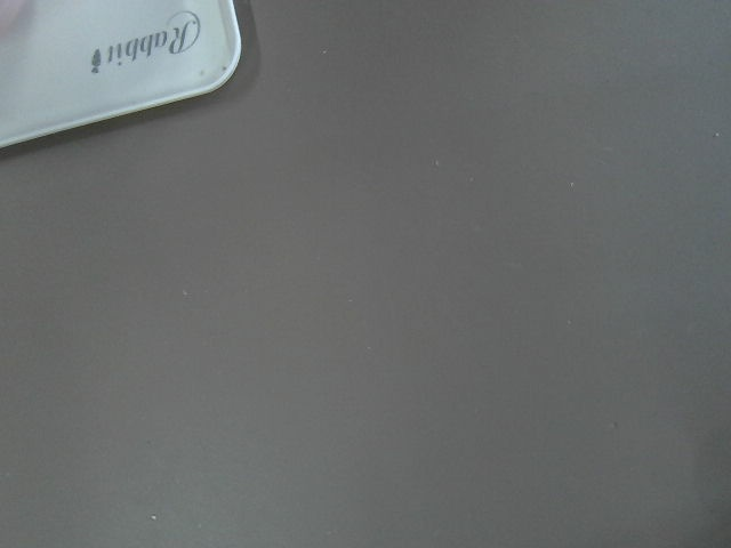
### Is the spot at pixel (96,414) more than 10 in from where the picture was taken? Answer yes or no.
Yes.

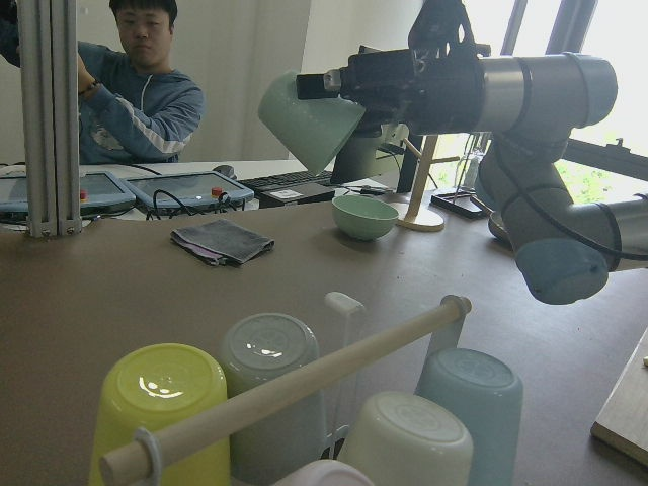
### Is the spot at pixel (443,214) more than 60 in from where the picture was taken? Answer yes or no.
No.

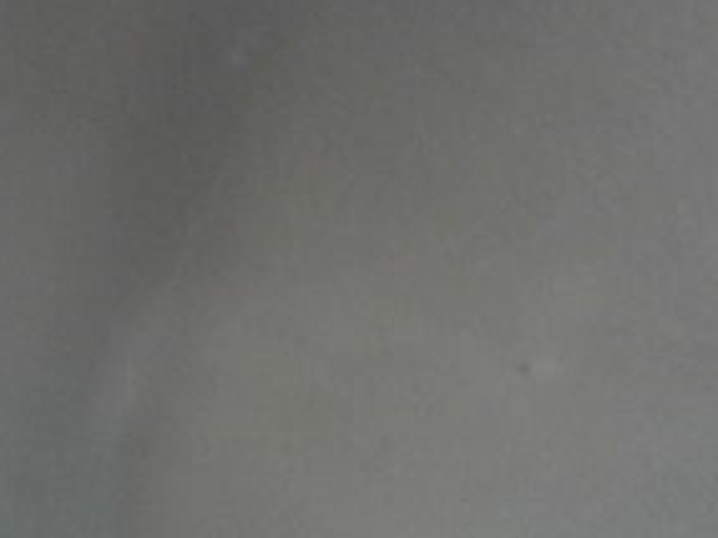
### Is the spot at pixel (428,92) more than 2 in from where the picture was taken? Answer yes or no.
Yes.

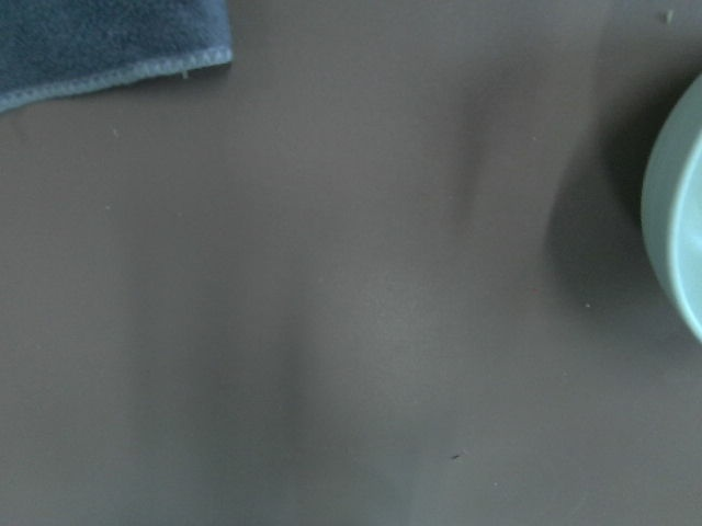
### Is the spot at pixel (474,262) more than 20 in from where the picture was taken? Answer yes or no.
No.

